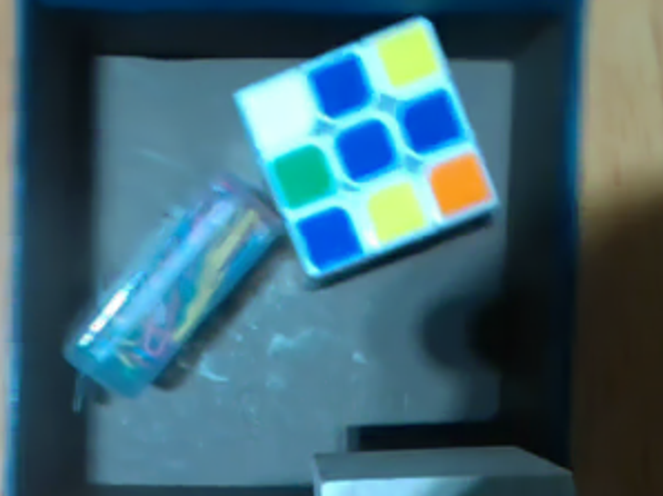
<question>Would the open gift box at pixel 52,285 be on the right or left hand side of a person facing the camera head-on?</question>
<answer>Right.</answer>
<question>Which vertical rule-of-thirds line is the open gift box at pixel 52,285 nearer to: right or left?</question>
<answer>Left.</answer>
